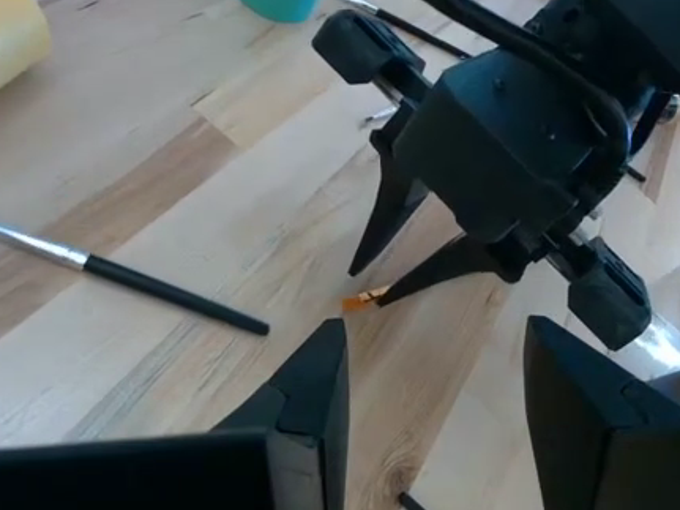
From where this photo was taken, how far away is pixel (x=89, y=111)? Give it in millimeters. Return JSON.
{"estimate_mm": 267}
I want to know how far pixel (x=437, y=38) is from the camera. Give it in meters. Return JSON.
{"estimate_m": 0.411}
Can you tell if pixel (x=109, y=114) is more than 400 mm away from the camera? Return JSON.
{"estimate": false}
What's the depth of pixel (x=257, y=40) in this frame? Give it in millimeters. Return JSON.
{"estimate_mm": 336}
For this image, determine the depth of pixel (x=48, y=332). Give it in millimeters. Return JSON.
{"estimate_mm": 214}
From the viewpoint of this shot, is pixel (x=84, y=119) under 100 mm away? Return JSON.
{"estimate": false}
